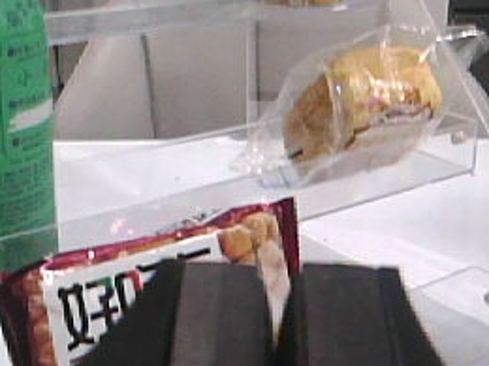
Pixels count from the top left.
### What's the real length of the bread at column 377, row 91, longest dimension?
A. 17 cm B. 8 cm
B.

